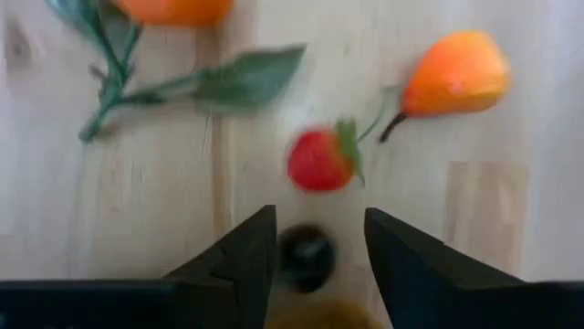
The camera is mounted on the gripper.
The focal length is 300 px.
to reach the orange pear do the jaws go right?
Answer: yes
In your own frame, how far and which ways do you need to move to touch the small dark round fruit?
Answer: Head 0.5 cm to the left, 1.9 cm down and 0.2 cm forward.
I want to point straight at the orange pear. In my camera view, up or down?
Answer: Go up.
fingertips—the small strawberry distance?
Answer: Around 2.3 cm to the small strawberry.
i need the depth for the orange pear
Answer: Close to 10.4 cm.
